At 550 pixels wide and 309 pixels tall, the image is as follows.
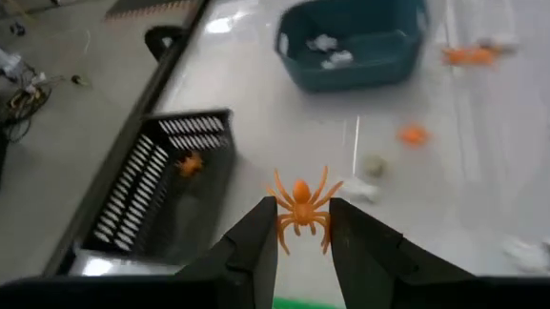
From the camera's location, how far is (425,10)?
11.96 inches

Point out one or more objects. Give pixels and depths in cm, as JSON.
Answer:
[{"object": "orange spider", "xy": [300, 204], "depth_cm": 10.7}]

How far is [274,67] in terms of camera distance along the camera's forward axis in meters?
0.41

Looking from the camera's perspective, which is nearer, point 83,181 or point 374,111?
point 374,111

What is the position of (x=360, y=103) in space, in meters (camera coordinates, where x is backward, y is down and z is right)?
(-0.327, -0.054, 0.091)

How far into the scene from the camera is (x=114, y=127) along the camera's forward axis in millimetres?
1905

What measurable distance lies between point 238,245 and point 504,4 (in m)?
0.43

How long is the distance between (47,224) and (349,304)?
1.98 meters

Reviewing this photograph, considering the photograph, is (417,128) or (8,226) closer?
(417,128)

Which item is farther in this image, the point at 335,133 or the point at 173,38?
the point at 173,38

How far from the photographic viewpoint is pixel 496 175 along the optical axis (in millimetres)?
244

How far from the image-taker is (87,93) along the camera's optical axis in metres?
2.23

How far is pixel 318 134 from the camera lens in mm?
320

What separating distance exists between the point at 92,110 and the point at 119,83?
0.26 metres

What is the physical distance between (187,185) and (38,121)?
2500mm

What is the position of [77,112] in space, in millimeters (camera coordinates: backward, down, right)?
(-2136, -294, -1369)

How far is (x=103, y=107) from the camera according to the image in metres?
2.07

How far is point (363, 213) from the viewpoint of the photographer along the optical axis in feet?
0.30
